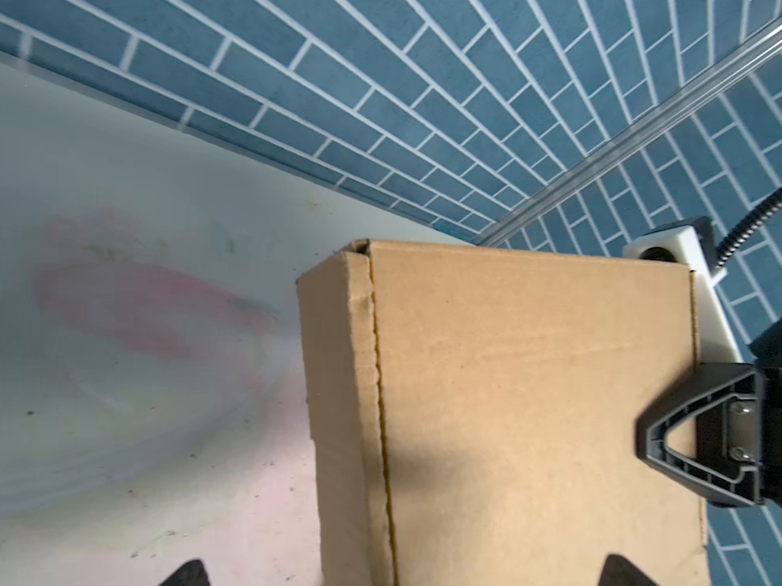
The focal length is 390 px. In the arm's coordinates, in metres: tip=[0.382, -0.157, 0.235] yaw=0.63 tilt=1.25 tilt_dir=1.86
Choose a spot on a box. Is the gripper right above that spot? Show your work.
Box: at (488, 363)
Spot straight below the gripper: (367, 581)
Gap right in the image ≈ 0.022 m
Gap up in the image ≈ 0.058 m
Image right, in the arm's axes = (cos(yaw), sin(yaw)) = (cos(0.63), sin(0.63)) = (0.808, 0.589)
Image up, in the arm's axes = (-sin(yaw), cos(yaw)) = (-0.589, 0.808)
Move = gap right × image right + gap up × image up = 0.022 × (0.808, 0.589) + 0.058 × (-0.589, 0.808) = (-0.016, 0.060) m
Target = tip + move = (0.382, -0.157) + (-0.016, 0.060) = (0.366, -0.097) m
Length of the move = √((-0.016)² + 0.060²) = 0.062 m
Lined up (within 0.02 m)? 0.062 ≥ 0.02, so no
